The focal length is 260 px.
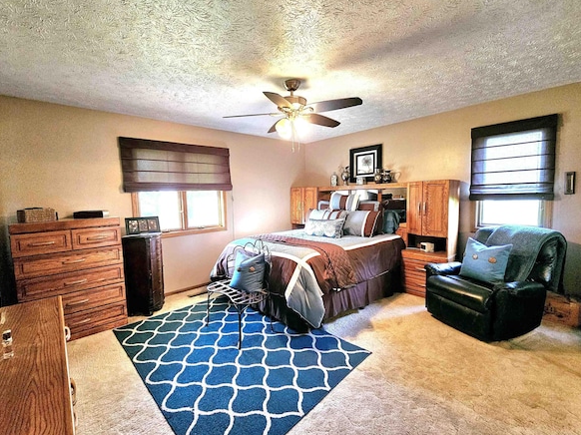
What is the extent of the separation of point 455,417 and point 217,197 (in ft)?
12.7

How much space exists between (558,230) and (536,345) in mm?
1375

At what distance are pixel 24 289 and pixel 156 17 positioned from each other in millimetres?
2678

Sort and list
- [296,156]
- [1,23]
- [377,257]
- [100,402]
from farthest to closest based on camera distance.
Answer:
1. [296,156]
2. [377,257]
3. [100,402]
4. [1,23]

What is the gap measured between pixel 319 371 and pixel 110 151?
3490 millimetres

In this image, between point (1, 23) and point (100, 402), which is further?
point (100, 402)

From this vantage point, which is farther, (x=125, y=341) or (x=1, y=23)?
(x=125, y=341)

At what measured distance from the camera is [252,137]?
15.5 feet

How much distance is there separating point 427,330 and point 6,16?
409 centimetres

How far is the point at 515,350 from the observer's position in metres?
2.44

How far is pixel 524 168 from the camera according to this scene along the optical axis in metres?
3.24

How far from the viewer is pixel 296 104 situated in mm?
2527

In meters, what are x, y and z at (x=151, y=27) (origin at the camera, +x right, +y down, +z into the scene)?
(-0.91, -1.24, 1.65)

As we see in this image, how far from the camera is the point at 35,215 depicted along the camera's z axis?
2555 millimetres

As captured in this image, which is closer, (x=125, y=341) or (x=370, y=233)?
(x=125, y=341)

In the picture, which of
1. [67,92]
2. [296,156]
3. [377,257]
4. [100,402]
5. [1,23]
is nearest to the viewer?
[1,23]

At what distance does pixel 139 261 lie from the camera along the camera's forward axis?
10.3 feet

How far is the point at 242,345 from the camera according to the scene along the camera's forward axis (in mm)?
2527

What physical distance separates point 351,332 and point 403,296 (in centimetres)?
133

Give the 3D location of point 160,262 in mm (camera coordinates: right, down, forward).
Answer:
(-1656, 572, 3288)

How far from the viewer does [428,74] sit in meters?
2.52

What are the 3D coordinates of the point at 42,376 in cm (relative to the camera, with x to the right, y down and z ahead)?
(-86, 55, 89)

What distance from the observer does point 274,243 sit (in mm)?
3409
